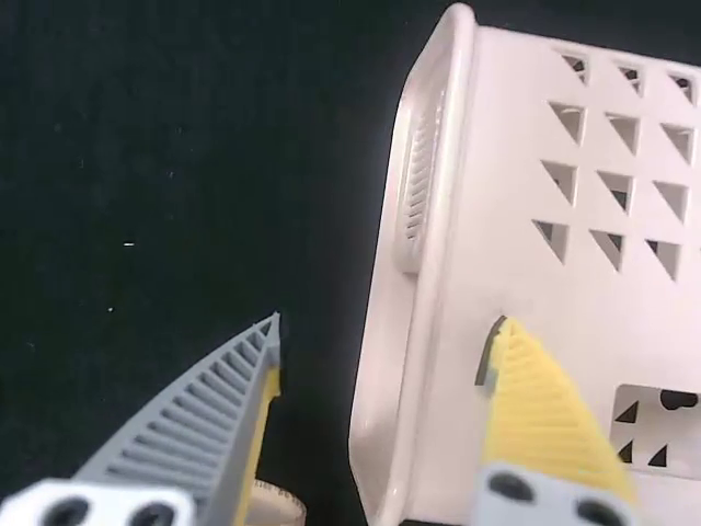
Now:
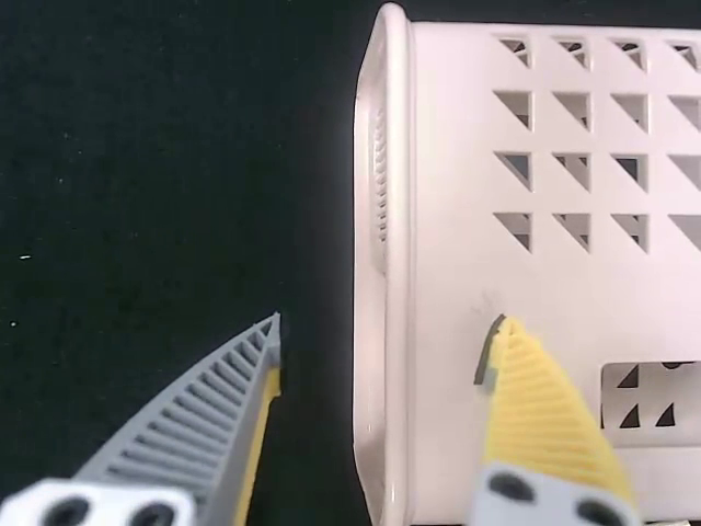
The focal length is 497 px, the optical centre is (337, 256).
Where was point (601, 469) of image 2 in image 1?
on the gripper
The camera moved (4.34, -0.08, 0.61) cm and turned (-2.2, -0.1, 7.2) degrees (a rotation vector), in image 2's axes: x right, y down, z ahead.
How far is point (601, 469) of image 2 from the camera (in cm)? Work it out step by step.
Match in image 1: it moves with the camera, so can't triangulate
Depth by eye ≈ 8.2 cm
